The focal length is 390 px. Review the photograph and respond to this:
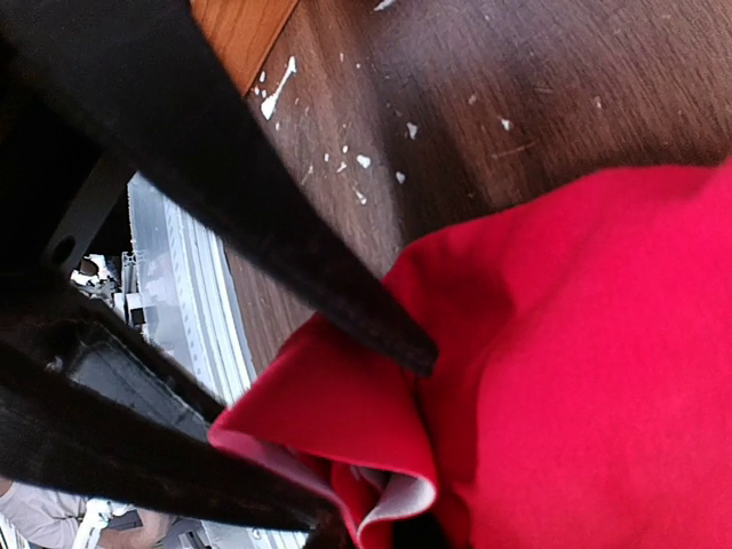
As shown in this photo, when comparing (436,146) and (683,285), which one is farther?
(436,146)

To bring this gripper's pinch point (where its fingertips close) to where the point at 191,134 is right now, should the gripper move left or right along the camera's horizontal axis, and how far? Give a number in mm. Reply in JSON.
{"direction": "left", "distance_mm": 20}

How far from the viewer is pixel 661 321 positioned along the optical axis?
0.040 metres

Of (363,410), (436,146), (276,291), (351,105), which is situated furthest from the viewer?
(276,291)

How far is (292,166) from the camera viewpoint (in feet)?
0.448

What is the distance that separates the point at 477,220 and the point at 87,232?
88mm

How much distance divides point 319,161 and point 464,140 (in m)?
0.058

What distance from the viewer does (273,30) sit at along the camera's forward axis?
0.436ft

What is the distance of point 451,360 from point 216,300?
0.190m

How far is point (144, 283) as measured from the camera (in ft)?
1.800

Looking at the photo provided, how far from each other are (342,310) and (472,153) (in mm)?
46

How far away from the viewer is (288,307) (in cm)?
15.1

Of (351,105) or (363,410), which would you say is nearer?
(363,410)

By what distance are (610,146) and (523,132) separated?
0.018 m

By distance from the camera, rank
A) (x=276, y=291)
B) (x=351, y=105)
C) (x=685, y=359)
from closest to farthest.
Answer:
(x=685, y=359) → (x=351, y=105) → (x=276, y=291)

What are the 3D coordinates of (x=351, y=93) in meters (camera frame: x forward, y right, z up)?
(0.106, -0.006, 0.052)

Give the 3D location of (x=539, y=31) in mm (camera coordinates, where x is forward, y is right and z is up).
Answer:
(60, 32, 46)

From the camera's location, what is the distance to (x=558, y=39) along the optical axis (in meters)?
0.058

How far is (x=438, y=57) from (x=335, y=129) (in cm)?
4.3

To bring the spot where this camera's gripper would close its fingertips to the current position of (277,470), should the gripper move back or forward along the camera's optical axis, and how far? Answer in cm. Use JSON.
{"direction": "back", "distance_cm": 3.6}

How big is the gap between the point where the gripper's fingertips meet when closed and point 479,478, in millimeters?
46

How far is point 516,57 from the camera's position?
6.5 cm

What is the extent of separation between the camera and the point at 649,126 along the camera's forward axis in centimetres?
4.9

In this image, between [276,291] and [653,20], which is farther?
[276,291]

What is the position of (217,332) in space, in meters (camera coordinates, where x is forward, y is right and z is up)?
(0.233, -0.098, -0.038)

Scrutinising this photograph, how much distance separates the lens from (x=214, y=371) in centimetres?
25.3

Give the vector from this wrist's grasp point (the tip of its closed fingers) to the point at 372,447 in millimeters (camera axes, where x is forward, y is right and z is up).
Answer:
(-38, -1, 29)
